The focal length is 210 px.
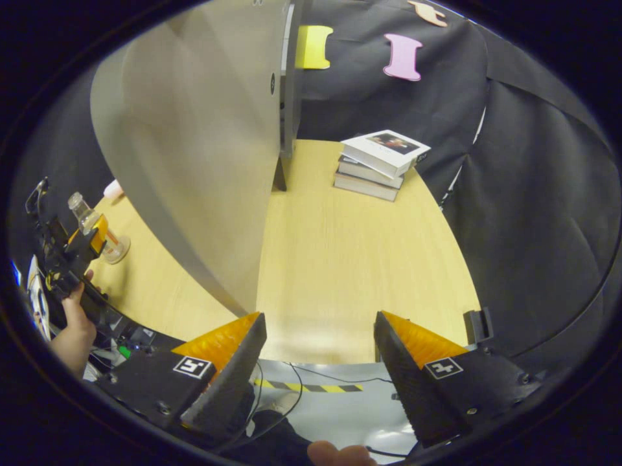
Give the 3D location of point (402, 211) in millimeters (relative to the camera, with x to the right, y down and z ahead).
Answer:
(191, -52, 402)

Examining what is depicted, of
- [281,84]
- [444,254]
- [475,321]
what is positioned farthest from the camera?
[444,254]

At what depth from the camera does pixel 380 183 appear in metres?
0.414

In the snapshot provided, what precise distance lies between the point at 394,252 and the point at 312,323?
189 millimetres

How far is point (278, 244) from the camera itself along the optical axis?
0.337m

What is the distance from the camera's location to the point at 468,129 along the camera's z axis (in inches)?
20.57

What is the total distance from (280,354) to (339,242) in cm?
21.8

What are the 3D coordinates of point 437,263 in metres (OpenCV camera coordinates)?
(0.224, 0.060, 0.314)

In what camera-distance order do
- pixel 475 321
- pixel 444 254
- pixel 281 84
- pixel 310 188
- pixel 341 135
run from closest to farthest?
1. pixel 475 321
2. pixel 281 84
3. pixel 444 254
4. pixel 310 188
5. pixel 341 135

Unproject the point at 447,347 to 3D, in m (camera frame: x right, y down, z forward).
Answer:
(0.073, 0.070, 0.077)

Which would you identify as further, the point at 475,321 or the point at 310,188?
the point at 310,188

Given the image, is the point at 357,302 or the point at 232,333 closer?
the point at 232,333

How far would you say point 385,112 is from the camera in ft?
1.819

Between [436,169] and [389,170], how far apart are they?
19.53 inches

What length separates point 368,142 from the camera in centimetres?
40.8

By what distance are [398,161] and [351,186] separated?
120 mm

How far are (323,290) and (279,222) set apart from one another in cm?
16.0

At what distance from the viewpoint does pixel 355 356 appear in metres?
0.218

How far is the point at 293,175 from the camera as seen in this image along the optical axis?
0.464 m

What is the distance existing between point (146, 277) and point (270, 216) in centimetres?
27.3

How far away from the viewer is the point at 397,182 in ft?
1.286

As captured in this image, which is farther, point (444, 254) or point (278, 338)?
point (444, 254)

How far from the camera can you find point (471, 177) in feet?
2.054
